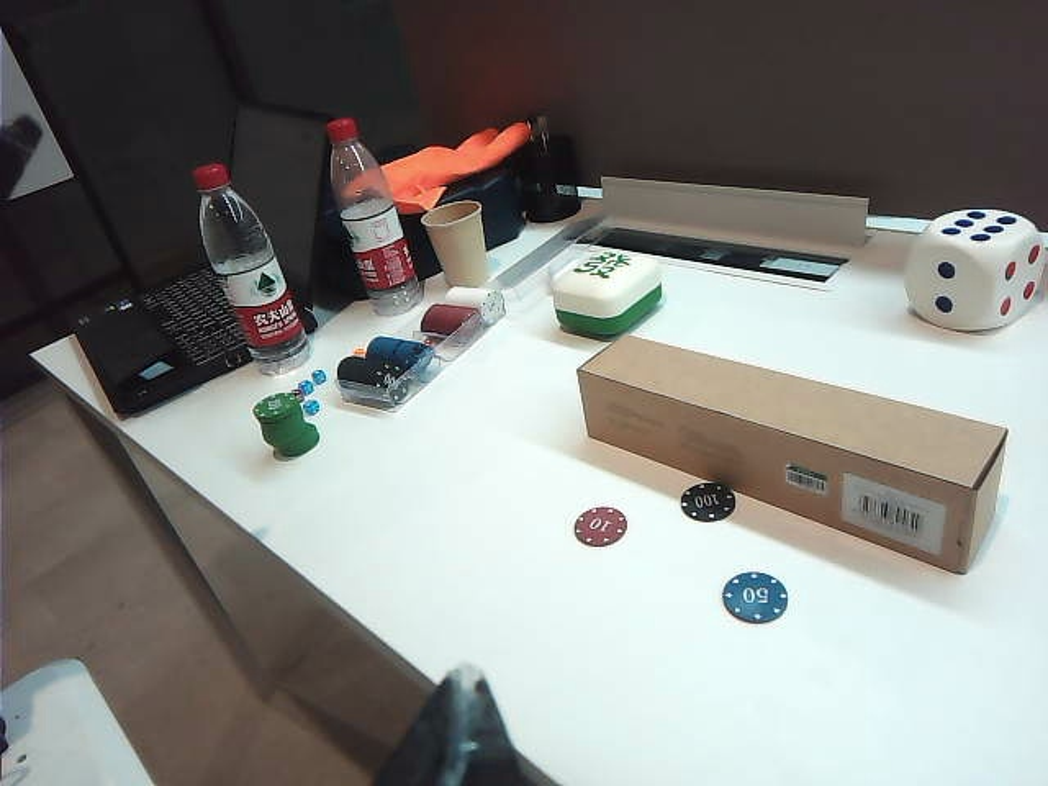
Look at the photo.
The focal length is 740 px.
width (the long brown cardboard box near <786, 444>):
9.2 cm.
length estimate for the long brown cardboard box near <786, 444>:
29.3 cm.
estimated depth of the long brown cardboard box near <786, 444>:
48.8 cm.
